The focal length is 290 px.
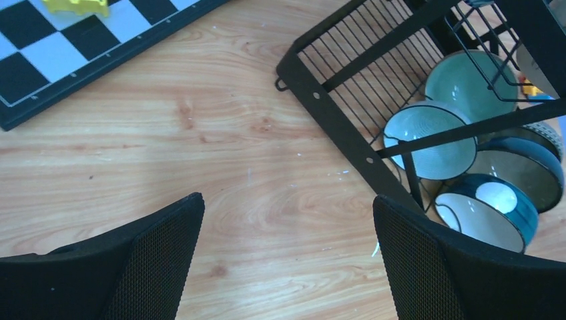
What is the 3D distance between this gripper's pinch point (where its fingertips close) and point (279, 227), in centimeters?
19.4

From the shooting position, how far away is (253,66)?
14.00 inches

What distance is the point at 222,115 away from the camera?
1.082ft

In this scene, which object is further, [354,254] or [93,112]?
[354,254]

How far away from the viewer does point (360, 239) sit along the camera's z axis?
375 millimetres

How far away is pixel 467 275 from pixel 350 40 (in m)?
0.411

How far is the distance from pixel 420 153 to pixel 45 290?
41.9cm

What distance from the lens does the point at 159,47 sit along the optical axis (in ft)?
1.030

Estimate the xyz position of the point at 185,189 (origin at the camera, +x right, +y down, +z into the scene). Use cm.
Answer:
(-10.7, 2.7, 30.0)

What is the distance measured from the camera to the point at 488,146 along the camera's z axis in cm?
38.6

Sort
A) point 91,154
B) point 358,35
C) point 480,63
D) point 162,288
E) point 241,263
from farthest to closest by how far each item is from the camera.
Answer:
point 358,35
point 480,63
point 241,263
point 91,154
point 162,288

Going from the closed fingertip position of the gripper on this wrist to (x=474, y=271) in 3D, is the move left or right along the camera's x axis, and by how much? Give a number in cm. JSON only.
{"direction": "right", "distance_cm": 4.4}

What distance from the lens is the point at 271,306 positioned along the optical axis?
0.315 meters

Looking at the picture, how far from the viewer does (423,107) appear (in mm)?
344

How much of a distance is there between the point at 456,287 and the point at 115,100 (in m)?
0.319

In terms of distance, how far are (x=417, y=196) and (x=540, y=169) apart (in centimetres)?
16.6

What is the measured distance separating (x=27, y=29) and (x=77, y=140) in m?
0.102

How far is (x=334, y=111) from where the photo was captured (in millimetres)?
319

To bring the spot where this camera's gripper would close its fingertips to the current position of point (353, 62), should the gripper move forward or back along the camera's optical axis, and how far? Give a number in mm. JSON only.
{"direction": "forward", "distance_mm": 113}

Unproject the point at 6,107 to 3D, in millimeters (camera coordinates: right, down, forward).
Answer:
(-233, -46, 236)

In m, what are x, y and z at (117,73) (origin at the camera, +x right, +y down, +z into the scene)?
(-0.175, -0.092, 0.292)

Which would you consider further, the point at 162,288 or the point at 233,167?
the point at 233,167

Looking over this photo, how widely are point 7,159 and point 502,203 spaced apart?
0.496m

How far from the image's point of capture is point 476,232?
0.409 metres

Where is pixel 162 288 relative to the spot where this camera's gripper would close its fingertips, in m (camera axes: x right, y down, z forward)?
(-0.044, 0.026, -0.048)

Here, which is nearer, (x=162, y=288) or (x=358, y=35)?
(x=162, y=288)

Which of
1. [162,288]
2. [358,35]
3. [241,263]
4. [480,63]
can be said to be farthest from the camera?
[358,35]
